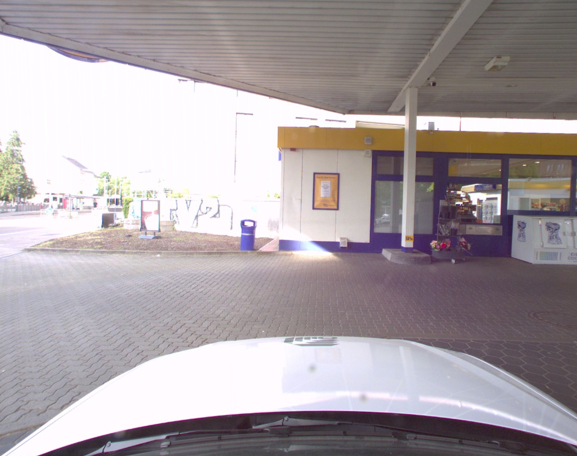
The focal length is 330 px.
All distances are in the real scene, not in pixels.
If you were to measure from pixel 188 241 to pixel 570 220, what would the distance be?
11.7 m

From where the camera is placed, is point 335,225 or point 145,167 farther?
point 145,167

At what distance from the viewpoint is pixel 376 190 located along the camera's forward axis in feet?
30.3

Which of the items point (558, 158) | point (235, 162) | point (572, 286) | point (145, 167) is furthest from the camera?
point (235, 162)

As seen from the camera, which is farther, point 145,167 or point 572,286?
point 145,167

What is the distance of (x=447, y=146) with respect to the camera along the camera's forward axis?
8800mm

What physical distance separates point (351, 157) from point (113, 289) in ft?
21.7

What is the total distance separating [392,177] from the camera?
9.08 metres

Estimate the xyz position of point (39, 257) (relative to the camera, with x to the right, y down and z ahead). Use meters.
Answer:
(-7.68, 0.86, 10.60)

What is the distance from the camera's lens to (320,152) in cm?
925

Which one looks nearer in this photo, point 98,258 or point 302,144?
point 302,144

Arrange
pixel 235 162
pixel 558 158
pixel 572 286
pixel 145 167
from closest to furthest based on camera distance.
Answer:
pixel 572 286 → pixel 558 158 → pixel 145 167 → pixel 235 162

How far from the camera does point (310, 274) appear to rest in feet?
22.8

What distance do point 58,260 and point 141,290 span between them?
5.35m

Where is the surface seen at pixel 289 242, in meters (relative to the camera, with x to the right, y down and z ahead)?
(0.06, 0.41, 9.50)

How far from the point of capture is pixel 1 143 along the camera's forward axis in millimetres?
66796

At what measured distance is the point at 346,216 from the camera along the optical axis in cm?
927

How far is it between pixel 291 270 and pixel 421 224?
14.2 feet

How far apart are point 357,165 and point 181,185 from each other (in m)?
33.5

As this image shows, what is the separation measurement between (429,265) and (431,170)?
302cm

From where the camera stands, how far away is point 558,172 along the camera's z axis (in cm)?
1187

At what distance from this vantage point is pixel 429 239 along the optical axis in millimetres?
9103

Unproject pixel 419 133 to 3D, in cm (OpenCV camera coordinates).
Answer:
(372, -262, 887)
